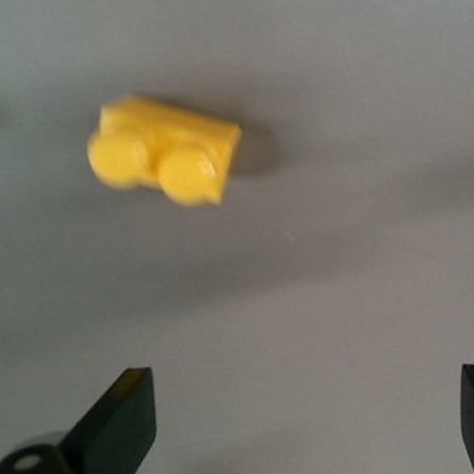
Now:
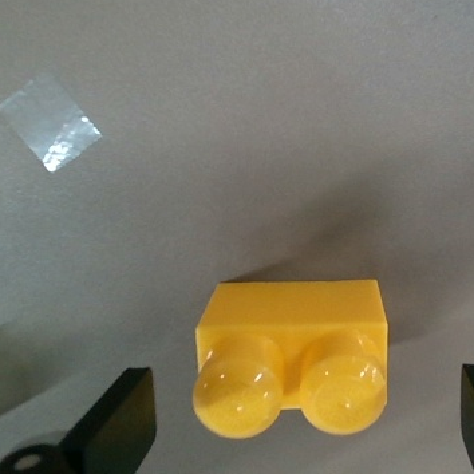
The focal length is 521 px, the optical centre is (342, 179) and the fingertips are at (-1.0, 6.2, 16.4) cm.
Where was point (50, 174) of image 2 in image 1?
out of view
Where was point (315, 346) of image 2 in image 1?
[180, 144]
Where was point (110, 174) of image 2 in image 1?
out of view
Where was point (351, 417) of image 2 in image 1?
[186, 188]
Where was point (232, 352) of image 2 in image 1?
[123, 130]
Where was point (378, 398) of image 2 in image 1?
[209, 185]
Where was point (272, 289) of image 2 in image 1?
[164, 106]
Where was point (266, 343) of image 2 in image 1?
[147, 131]
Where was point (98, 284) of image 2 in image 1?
[40, 68]
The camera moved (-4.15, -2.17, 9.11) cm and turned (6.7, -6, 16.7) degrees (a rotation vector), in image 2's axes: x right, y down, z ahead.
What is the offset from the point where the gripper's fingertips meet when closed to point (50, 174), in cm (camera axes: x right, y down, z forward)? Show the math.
In image 1: out of view, so can't triangulate
Estimated depth ≈ 19.0 cm
Right of the camera ≈ -10.8 cm
Down from the camera ≈ -0.2 cm
From the fingertips = (right, down, depth) − fingertips = (-10.8, -0.2, 19.0) − (-1.0, 6.2, 16.4) = (-9.8, -6.4, 2.6) cm
Between the fingers? no
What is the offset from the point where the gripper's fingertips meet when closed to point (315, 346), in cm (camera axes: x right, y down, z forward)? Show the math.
In image 1: (180, 144)
Lens distortion: small
Without the rotation = (180, 144) rotated by (-6.7, 6, -16.7) degrees = (243, 243)
Parallax in y = 243 − 346 = -103 px
Pixels from centre = 243 − 179 = 64 px
Depth = (focal length × move down − pixels from centre × move ahead) / parallax = (521 × (-2.17) − 64 × 9.11) / (-103) = (-1130.57 − 583.04) / (-103) = -1713.61 / (-103) = 16.6 cm
Right of the camera = (x − centre x) × depth / focal length = (315 − 342) × 16.6 / 521 = -0.9 cm
Down from the camera = (y − centre y) × depth / focal length = (346 − 179) × 16.6 / 521 = 5.3 cm
From the fingertips = (right, down, depth) − fingertips = (-0.9, 5.3, 16.6) − (-1.0, 6.2, 16.4) = (0.1, -0.9, 0.2) cm
Between the fingers? yes
